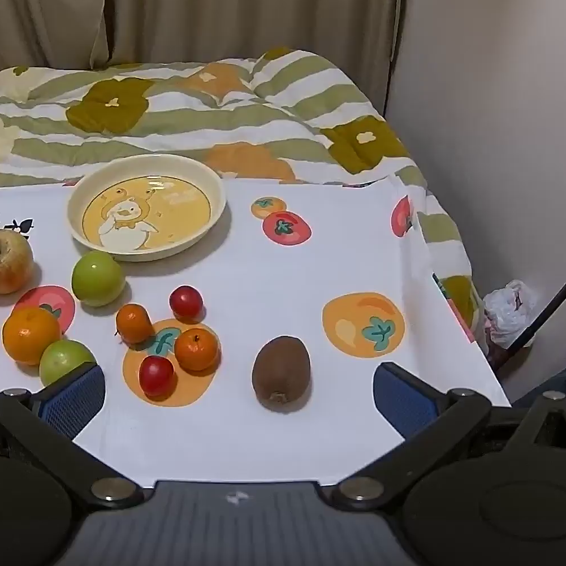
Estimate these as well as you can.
Query: How much is the width of the green apple located at 98,278? (Unit: inches) Round it. Spell it out.
Result: Two inches
Query: How far do you reckon the white printed cloth located at 286,292 is from the green apple located at 98,278? (Unit: inches) Round it. Spell it out.
Result: Eight inches
Query: Nearer to camera: the brown kiwi located at 281,374, or the reddish apple located at 1,261?
Result: The brown kiwi
Query: How far into the scene is the green apple located at 98,278, counting from the camera? (Unit: inches) Round it. Spell it out.
Result: Sixteen inches
